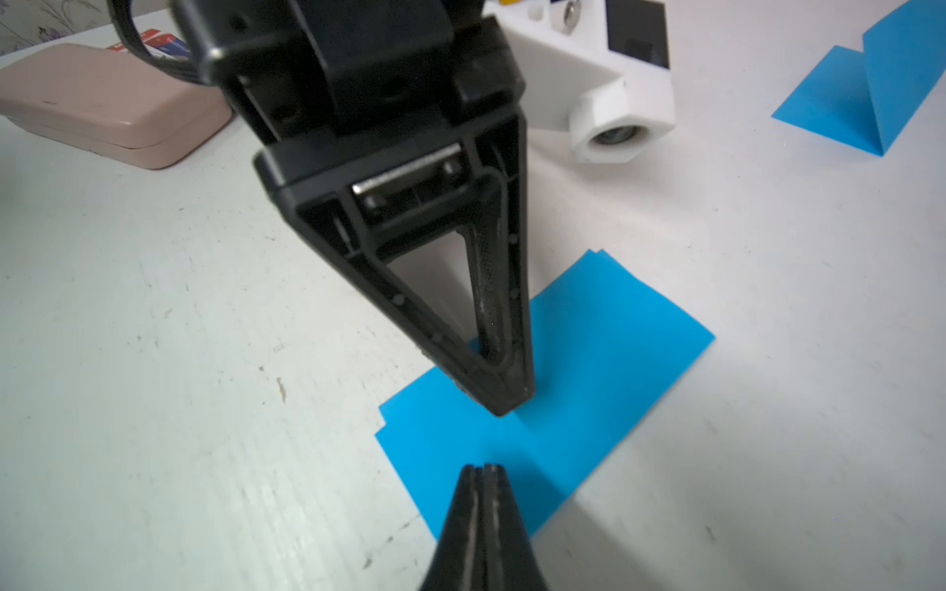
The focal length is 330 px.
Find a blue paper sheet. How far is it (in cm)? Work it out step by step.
Location: (616, 343)
Opposite edges: (414, 501), (676, 307)
Apparent size = √((676 − 414)² + (501 − 307)²) = 326 px
Physical size ≈ 12.3 cm
Depth = focal length × physical size ÷ apparent size = 330 × 12.3 ÷ 326 = 12.5 cm
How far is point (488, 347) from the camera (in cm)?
11.3
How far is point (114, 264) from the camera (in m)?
0.17
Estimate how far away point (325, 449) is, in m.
0.12
